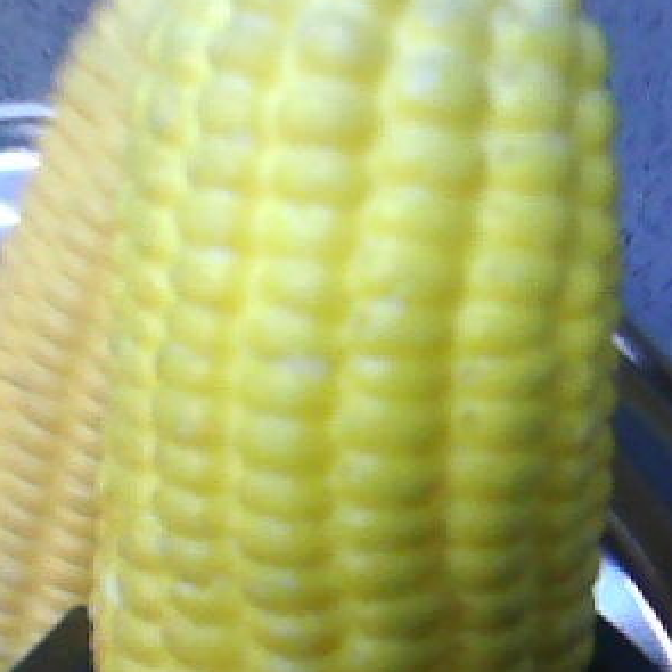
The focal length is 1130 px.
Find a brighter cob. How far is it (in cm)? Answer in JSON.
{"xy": [354, 470], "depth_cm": 8.2}
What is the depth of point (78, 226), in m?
0.11
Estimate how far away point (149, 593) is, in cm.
9.0
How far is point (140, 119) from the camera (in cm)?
8.9
